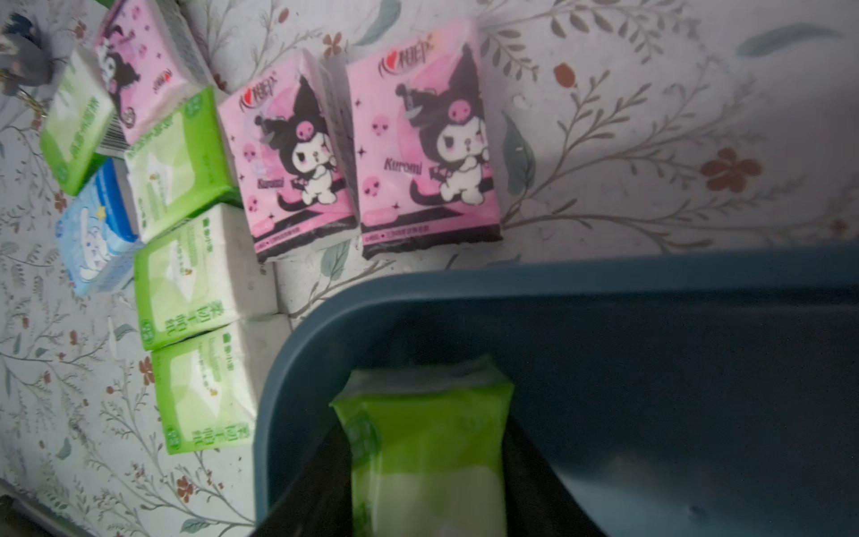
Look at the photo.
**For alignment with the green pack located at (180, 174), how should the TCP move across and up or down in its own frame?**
Left by 4.8 in; up by 2.3 in

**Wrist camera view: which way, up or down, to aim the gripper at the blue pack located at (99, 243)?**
Up

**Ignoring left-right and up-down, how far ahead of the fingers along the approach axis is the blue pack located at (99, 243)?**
~3.9 in

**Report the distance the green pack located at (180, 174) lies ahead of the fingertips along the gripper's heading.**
~3.4 in

